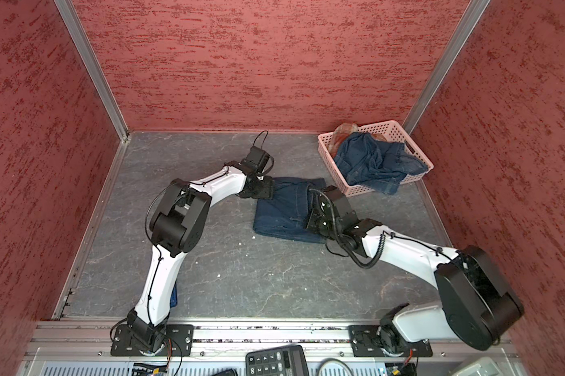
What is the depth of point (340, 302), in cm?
82.2
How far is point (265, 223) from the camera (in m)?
0.939
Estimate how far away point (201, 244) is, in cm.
92.3
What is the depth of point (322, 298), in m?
0.826
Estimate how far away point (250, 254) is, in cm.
90.3
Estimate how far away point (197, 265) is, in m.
0.881
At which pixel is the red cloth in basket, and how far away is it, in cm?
(344, 129), 111.0 cm
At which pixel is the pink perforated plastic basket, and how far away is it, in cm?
(393, 133), 118.9 cm
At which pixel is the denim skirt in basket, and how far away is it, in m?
(363, 159), 1.040 m
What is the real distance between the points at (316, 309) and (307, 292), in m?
0.049
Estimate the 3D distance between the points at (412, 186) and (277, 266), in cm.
60.1
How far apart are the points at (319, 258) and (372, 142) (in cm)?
45.9
